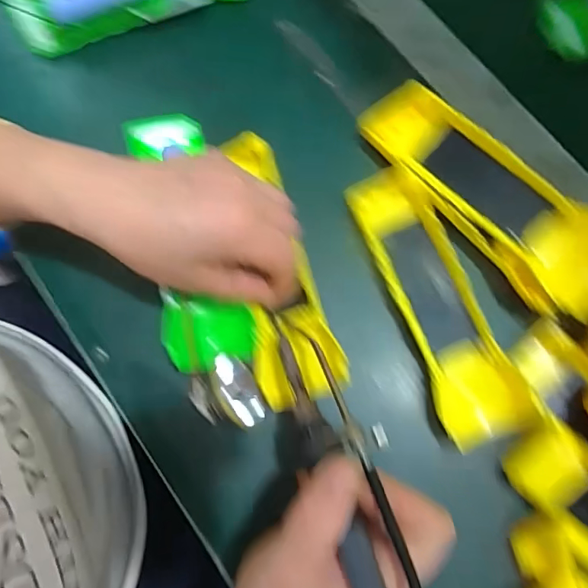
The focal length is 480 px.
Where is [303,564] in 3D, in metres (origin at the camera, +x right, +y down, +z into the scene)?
(0.004, 0.110, 0.193)

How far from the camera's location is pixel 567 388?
0.943 feet

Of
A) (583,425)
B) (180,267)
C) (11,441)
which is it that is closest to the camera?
(11,441)

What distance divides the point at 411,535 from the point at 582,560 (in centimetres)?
11.2

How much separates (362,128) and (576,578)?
0.285m

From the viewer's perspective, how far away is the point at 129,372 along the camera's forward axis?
29.8 centimetres

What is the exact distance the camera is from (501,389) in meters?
0.289

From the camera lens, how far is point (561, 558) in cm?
24.8

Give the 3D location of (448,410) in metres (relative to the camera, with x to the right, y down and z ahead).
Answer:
(0.089, 0.067, 0.275)

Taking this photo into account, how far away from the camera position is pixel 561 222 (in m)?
0.277

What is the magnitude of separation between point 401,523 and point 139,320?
7.68 inches

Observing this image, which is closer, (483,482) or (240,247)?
(240,247)

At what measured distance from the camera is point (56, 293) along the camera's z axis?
1.013 ft

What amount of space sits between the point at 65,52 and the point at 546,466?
0.424m

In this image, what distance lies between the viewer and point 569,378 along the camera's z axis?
0.944 feet

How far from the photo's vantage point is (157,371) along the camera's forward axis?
0.297 m

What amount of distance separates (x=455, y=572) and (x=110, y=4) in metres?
0.436

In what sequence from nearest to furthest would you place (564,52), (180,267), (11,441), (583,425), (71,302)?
(11,441)
(180,267)
(583,425)
(71,302)
(564,52)

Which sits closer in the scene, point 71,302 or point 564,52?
point 71,302

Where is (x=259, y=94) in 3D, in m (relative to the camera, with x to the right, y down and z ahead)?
(-0.026, -0.152, 0.364)

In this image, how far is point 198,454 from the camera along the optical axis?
28.9 cm

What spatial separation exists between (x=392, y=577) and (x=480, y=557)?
4.41 inches

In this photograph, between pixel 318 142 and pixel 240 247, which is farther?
pixel 318 142
